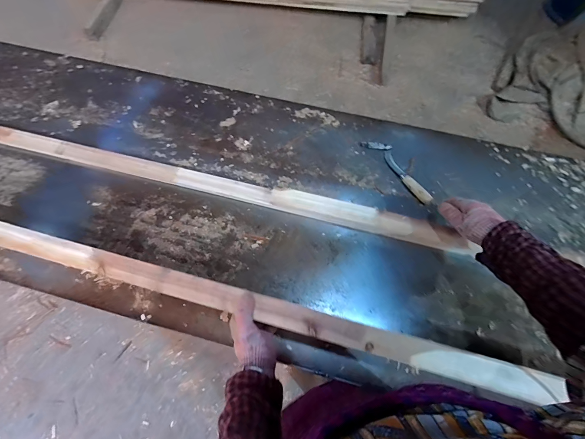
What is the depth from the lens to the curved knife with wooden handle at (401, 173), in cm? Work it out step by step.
Opposite edges: (368, 141), (433, 203)
Physical span parallel to the image plane ≈ 23.4 cm
Span in the image = √((433 - 368)² + (203 - 141)²) = 90 px
Focal length ≈ 280 px
Depth = focal length × physical span / span in the image = 280 × 23.4 / 90 = 72.8 cm
